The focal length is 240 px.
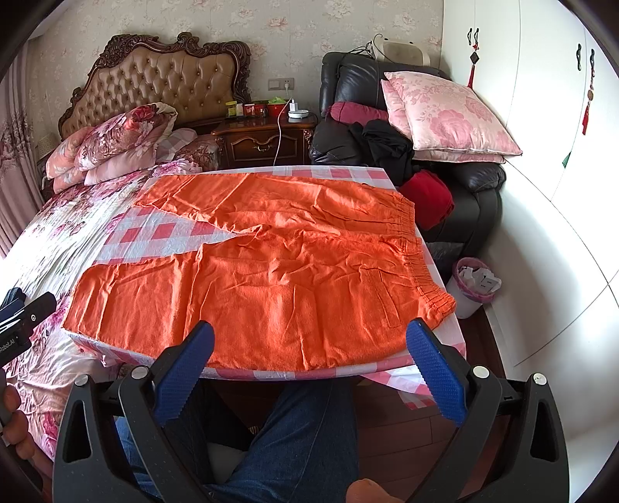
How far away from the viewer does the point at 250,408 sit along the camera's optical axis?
0.73m

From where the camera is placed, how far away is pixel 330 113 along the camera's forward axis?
3.588ft

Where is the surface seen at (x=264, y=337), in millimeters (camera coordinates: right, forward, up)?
(-69, 330, -119)

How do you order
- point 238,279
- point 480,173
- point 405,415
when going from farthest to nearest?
1. point 480,173
2. point 405,415
3. point 238,279

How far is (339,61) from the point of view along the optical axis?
1.05 m

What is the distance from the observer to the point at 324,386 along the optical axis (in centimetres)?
38.8

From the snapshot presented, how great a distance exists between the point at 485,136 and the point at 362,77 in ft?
2.37

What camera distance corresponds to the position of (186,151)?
1.22m

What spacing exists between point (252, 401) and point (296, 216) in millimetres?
700

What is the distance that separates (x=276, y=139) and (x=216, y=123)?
598 mm

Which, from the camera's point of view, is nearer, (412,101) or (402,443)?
(402,443)

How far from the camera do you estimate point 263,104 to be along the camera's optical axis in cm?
124.4

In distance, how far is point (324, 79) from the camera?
113.0cm

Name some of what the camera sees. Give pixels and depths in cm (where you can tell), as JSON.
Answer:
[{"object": "white wardrobe", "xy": [542, 97]}, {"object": "elastic waistband", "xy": [418, 263], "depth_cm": 41.9}, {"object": "small waste bin", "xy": [474, 284], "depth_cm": 85.8}, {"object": "black leather armchair", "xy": [457, 182], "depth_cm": 91.4}, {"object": "dark wooden nightstand", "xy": [263, 139], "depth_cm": 118.8}]

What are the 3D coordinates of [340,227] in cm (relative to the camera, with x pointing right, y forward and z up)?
(5.9, 48.6, 6.0)

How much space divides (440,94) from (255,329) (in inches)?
43.51

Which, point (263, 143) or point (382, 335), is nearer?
point (382, 335)

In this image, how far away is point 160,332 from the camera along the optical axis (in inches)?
12.93
